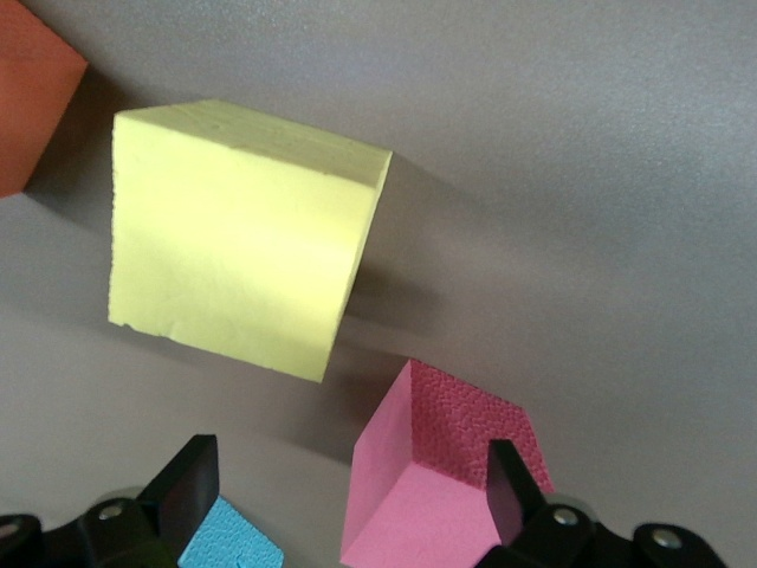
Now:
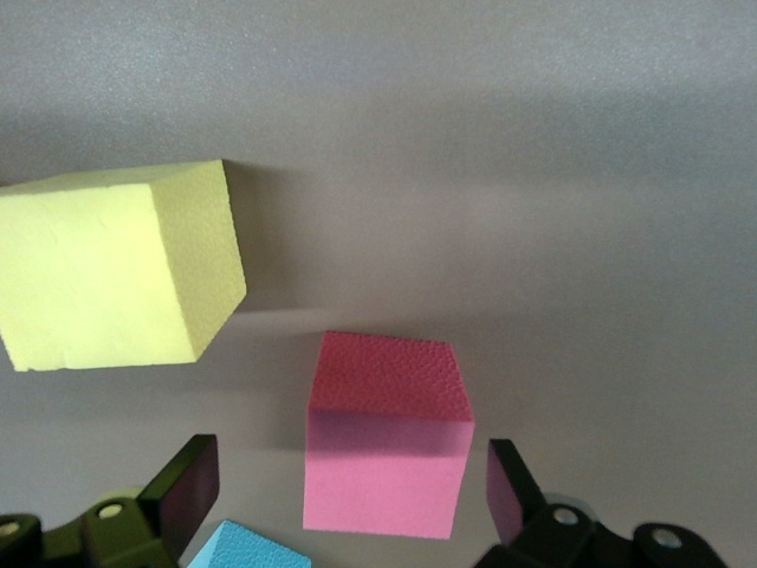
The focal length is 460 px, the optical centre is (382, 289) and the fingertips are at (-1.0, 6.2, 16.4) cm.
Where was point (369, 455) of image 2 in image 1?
[446, 517]
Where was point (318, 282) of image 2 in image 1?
[425, 308]
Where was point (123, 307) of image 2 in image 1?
[271, 302]
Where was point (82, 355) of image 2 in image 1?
[194, 332]
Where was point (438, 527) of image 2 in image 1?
out of view
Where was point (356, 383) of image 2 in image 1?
[452, 442]
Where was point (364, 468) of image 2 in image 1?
[435, 529]
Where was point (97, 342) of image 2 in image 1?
[220, 326]
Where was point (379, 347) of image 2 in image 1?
[464, 396]
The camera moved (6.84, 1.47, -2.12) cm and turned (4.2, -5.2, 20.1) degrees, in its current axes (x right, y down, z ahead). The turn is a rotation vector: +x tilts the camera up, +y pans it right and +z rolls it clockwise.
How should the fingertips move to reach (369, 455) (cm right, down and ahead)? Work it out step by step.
Match in image 1: (446, 517)
Lens distortion: small
Corrected for the turn = (446, 517) rotated by (-4.2, 5.2, -20.1) degrees = (578, 520)
Disparity in x = 578 − 369 = 209 px
Pixels from centre = 578 − 382 = 196 px
Depth = (focal length × move right − pixels from centre × move ahead) ÷ disparity = (460 × 6.84 − 196 × (-2.12)) ÷ 209 = (3146.4 − (-415.52)) ÷ 209 = 3561.92 ÷ 209 = 17.0 cm
Right of the camera = (x − centre x) × depth ÷ focal length = (369 − 382) × 17.0 ÷ 460 = -0.5 cm
Down from the camera = (y − centre y) × depth ÷ focal length = (455 − 289) × 17.0 ÷ 460 = 6.1 cm
From the fingertips = (right, down, depth) − fingertips = (-0.5, 6.1, 17.0) − (-1.0, 6.2, 16.4) = (0.5, -0.1, 0.6) cm
If I closed now, would that point be between the fingertips? maybe
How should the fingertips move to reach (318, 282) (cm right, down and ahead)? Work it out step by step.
Match in image 1: (425, 308)
Lens distortion: small
Corrected for the turn = (425, 308) rotated by (-4.2, 5.2, -20.1) degrees = (477, 318)
Disparity in x = 477 − 318 = 159 px
Pixels from centre = 477 − 382 = 95 px
Depth = (focal length × move right − pixels from centre × move ahead) ÷ disparity = (460 × 6.84 − 95 × (-2.12)) ÷ 159 = (3146.4 − (-201.4)) ÷ 159 = 3347.8 ÷ 159 = 21.1 cm
Right of the camera = (x − centre x) × depth ÷ focal length = (318 − 382) × 21.1 ÷ 460 = -2.9 cm
Down from the camera = (y − centre y) × depth ÷ focal length = (282 − 289) × 21.1 ÷ 460 = -0.3 cm
From the fingertips = (right, down, depth) − fingertips = (-2.9, -0.3, 21.1) − (-1.0, 6.2, 16.4) = (-1.9, -6.5, 4.7) cm
If I closed now, would that point be between the fingertips? no
